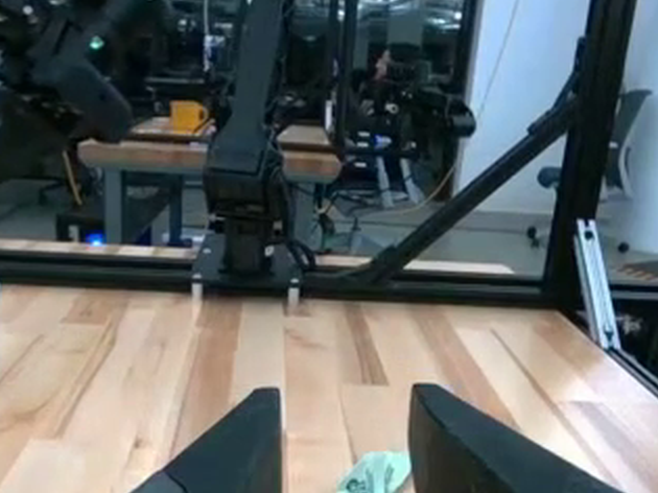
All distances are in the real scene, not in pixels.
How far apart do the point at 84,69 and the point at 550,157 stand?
2.372 feet

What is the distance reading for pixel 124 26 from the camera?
1.583 feet

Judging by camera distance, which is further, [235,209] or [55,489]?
[235,209]

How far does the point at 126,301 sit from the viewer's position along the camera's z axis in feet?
2.352

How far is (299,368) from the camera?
23.28 inches

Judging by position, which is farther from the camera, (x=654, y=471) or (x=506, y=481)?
(x=654, y=471)

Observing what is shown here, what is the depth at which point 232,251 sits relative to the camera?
76.2 centimetres

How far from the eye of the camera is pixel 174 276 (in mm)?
767

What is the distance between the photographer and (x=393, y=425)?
0.505m

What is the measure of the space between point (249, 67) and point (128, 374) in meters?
0.342

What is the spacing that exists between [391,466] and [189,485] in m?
0.387

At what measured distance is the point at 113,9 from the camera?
0.474 meters

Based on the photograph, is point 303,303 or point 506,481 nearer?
point 506,481

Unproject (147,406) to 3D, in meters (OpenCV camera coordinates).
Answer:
(-0.138, 0.121, 0.498)

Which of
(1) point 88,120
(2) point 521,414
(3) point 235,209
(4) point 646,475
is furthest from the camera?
(3) point 235,209

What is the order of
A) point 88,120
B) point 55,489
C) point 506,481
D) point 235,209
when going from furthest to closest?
1. point 235,209
2. point 88,120
3. point 55,489
4. point 506,481

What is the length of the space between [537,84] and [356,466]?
12.714ft

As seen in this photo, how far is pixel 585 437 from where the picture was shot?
0.514 metres

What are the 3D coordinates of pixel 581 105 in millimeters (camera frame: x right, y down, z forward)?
(265, -147, 742)

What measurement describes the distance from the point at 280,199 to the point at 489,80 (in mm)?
3530

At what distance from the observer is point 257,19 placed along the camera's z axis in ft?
2.315

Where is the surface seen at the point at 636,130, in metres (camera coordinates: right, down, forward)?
(1.712, -0.641, 3.937)

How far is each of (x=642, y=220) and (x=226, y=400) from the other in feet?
12.768
